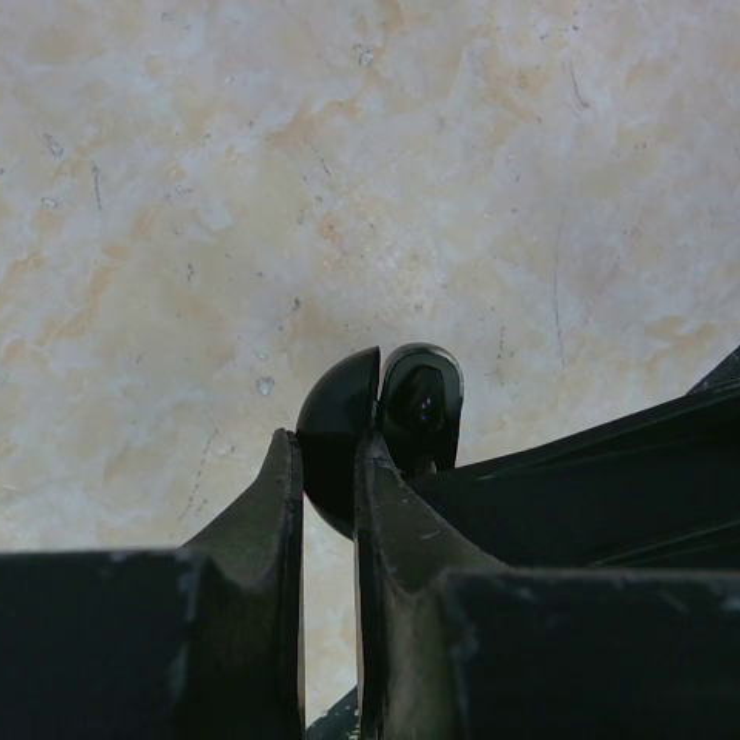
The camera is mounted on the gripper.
will need to grip the black case, how wide is it
Measure in cm.
1.5 cm.
What length does the black case have in cm?
3.7 cm.
What's the z-distance of the black case from the camera in cm?
13.7 cm.
